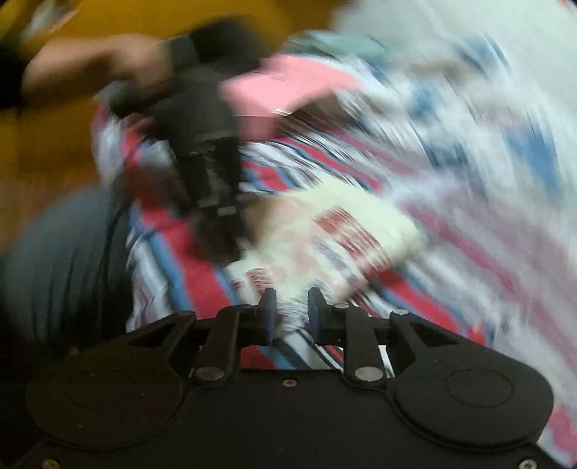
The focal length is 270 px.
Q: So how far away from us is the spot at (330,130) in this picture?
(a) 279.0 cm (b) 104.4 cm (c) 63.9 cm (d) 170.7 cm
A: c
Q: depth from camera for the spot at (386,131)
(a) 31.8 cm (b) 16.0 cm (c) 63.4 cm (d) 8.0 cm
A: c
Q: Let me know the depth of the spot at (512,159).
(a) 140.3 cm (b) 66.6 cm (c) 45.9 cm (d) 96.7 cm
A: c
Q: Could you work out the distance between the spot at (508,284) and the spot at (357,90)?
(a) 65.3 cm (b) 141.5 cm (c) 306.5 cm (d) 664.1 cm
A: a
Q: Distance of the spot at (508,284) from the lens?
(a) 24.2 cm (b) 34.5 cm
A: a
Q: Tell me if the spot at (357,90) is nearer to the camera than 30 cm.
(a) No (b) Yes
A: a
